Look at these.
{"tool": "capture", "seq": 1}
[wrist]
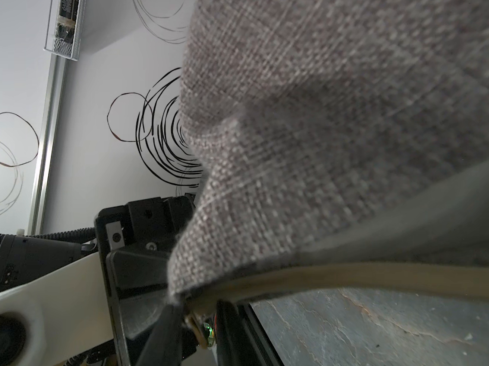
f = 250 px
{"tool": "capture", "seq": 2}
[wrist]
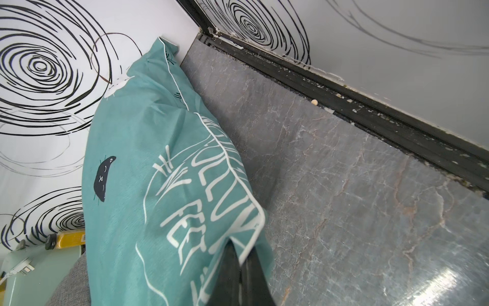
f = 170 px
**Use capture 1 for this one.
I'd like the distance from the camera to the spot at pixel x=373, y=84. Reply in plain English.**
The depth is 6.7 cm.

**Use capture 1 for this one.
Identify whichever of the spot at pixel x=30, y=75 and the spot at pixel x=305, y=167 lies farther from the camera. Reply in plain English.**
The spot at pixel x=30, y=75 is more distant.

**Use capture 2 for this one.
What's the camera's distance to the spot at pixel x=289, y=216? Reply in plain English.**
About 27.6 cm from the camera.

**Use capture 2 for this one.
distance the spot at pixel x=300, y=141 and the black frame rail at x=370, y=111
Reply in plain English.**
About 12.5 cm.

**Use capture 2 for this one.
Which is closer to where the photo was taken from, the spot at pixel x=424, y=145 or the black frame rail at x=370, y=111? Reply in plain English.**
That would be the spot at pixel x=424, y=145.

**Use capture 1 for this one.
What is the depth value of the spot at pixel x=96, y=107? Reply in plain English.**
Depth: 55.2 cm.

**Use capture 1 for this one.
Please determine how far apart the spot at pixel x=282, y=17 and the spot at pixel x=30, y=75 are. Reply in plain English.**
The distance is about 65.9 cm.

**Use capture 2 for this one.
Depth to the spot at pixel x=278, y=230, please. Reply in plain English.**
It's roughly 28.0 cm from the lens.

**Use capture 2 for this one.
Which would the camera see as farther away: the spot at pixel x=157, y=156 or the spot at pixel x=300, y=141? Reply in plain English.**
The spot at pixel x=300, y=141 is further away.

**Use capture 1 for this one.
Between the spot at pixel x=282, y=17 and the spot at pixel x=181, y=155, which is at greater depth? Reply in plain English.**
Probably the spot at pixel x=181, y=155.

